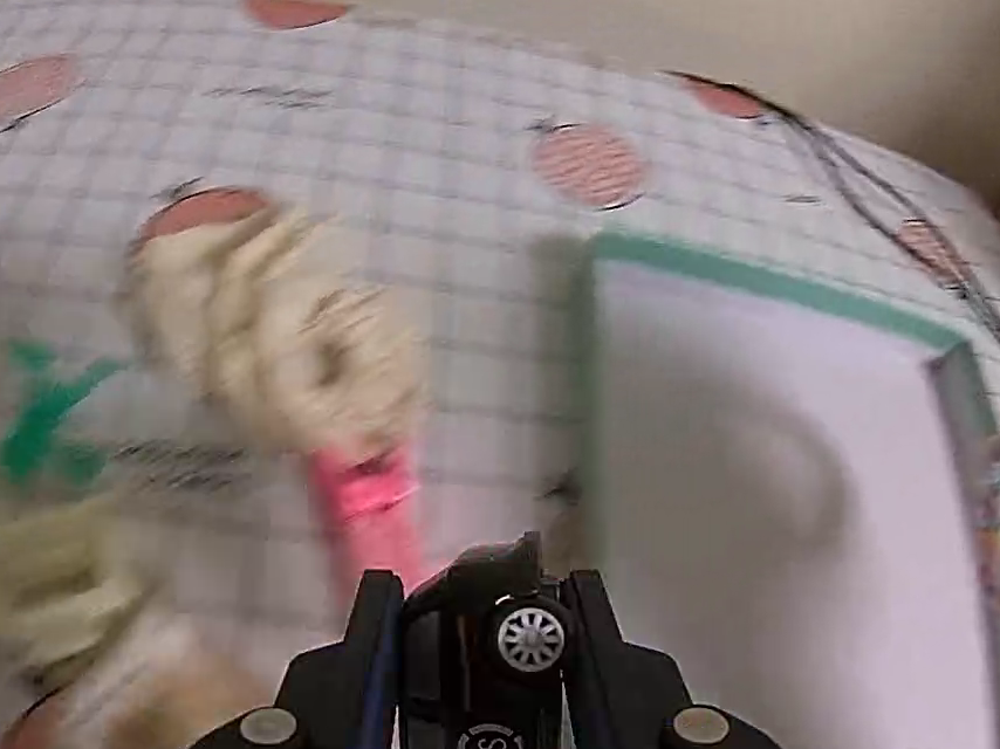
Operator: What does the fluffy beige scrunchie measure across, in cm? Format: JSON
Robot: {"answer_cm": 6.1}
Operator: Work out how far the fluffy beige scrunchie is from the camera's viewpoint. (in cm) Format: JSON
Robot: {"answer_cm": 24.1}
